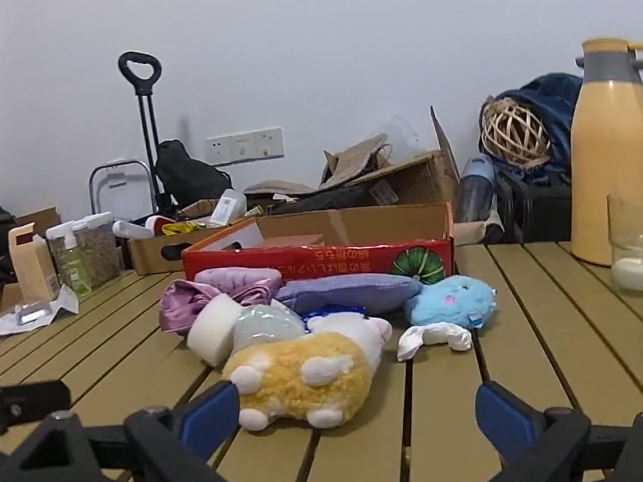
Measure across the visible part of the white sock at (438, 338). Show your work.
True size ~ 6.1 cm
Edge pixels: (398, 345), (471, 333)
Size in the image = sqrt((471 - 398)**2 + (345 - 333)**2) = 74 px
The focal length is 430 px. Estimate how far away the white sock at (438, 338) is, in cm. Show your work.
Distance from the camera = focal length * true size / size in the image = 430 * 6.1 / 74 = 35.4 cm
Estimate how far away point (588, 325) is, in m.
0.360
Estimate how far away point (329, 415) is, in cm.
25.4
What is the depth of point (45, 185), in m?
1.306
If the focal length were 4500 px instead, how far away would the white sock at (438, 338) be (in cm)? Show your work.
Distance from the camera = focal length * true size / size in the image = 4500 * 6.1 / 74 = 370.9 cm
